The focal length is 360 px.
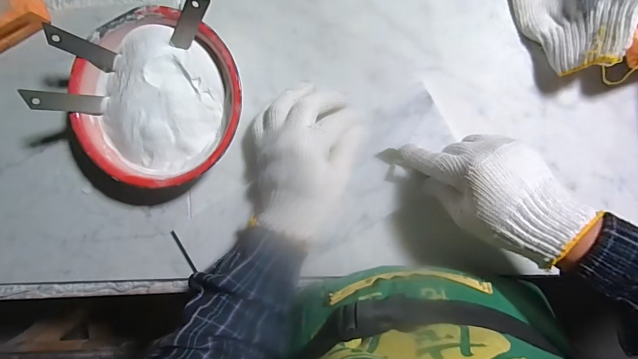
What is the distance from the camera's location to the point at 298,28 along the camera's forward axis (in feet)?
1.209

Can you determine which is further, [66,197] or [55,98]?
[66,197]

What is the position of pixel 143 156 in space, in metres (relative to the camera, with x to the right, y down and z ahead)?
(-0.174, -0.022, 0.354)

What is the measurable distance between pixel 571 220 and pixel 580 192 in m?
0.124

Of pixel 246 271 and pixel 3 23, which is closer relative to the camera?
pixel 246 271

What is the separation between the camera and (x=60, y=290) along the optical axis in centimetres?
42.6

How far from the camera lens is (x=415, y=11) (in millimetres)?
364

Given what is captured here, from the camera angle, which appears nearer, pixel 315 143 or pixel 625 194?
pixel 315 143

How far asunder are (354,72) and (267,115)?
10.0cm

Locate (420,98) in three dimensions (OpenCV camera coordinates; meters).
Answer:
(0.102, -0.081, 0.359)

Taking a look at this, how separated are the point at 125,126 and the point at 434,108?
0.304m

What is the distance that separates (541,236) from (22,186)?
528 millimetres

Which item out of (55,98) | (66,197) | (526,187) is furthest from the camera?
(66,197)

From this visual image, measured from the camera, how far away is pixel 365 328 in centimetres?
27.8

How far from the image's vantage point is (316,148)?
32.0cm

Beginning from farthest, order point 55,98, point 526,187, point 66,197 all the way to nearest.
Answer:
point 66,197 → point 55,98 → point 526,187

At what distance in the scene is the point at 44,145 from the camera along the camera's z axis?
0.407m

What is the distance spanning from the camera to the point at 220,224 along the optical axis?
1.252 feet

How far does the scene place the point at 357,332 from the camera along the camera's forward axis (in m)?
0.277

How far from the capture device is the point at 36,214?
413 millimetres

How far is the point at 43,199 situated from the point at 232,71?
0.274 m

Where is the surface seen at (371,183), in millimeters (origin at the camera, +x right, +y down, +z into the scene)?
(54, 4, 367)

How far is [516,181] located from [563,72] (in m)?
0.139
